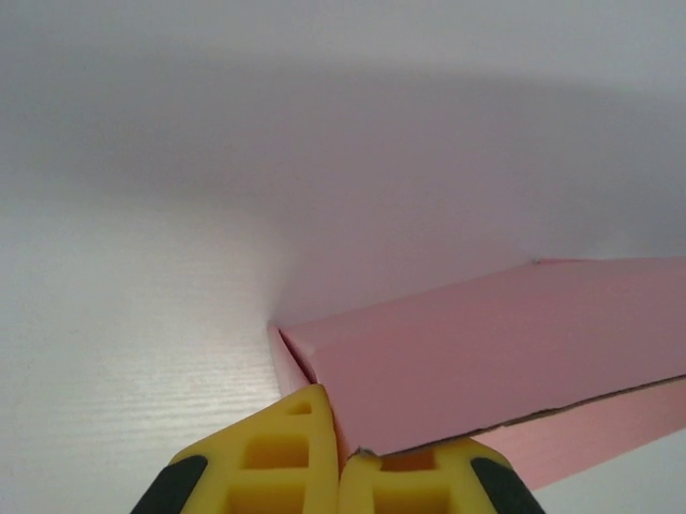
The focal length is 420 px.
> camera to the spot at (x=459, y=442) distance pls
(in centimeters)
6.8 centimeters.
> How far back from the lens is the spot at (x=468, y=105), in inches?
8.0 inches.
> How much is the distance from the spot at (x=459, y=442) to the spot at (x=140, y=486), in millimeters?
171 millimeters.
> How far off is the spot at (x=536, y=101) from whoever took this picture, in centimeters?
21.5 centimeters.
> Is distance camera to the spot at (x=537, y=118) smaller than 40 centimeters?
Yes.
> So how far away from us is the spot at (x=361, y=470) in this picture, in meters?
0.060 meters.
